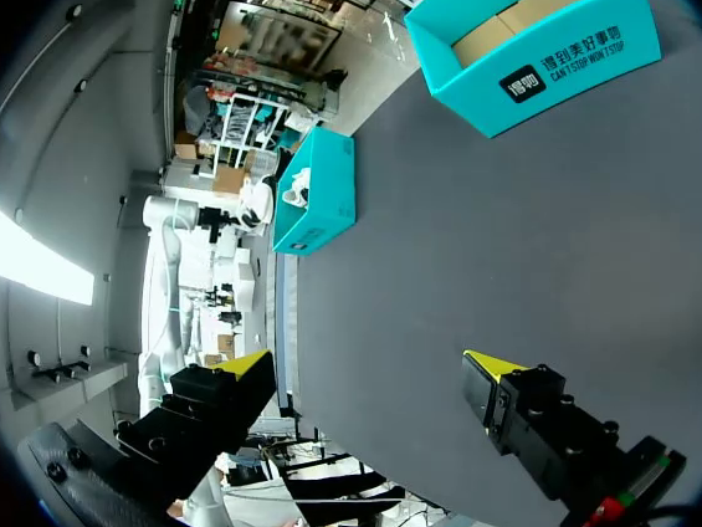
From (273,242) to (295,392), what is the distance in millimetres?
652

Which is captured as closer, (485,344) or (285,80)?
(485,344)

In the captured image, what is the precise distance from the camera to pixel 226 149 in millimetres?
4047

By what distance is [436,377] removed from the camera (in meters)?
0.404

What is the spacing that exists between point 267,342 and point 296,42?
15.218ft

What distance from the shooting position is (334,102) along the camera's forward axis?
3020 millimetres

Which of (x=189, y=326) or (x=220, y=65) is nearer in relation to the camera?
(x=189, y=326)

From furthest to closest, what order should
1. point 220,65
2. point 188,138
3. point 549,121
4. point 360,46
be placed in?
point 188,138 > point 360,46 > point 220,65 > point 549,121

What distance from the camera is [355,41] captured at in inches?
113.65

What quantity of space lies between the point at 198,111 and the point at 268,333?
303.3 centimetres

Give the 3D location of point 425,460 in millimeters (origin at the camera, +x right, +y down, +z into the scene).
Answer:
(136, 382, 383)

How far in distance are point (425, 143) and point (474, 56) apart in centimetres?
22.8

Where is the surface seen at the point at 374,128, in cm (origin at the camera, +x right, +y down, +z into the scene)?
(6.2, -38.1, 66.6)

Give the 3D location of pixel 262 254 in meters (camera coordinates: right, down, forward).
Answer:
(-0.668, -0.069, 1.898)

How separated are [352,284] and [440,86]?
50.9 centimetres

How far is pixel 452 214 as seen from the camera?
0.413 m

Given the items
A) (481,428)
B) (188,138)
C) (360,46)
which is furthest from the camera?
(188,138)

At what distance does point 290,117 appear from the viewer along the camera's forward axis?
3140mm

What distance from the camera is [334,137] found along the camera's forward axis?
729 mm

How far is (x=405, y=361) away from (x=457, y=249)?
0.237 meters

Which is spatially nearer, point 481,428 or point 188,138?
point 481,428

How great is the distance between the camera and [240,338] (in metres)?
4.251

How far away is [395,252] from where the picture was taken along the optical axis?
1.769ft
